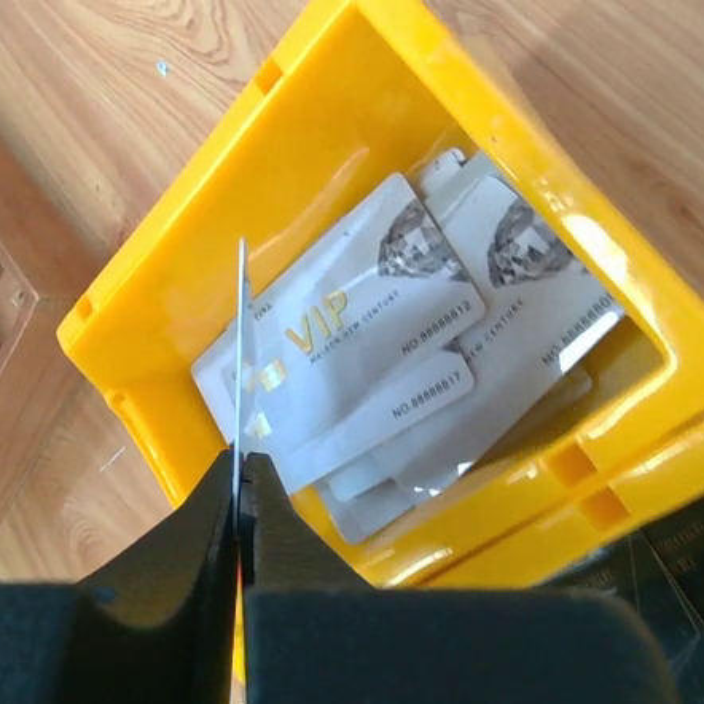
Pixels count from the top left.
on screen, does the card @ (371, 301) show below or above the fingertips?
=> Above.
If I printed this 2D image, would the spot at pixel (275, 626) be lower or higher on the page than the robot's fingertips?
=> Lower.
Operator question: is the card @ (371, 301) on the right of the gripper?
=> Yes.
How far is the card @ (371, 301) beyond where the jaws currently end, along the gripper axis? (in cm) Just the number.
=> 8
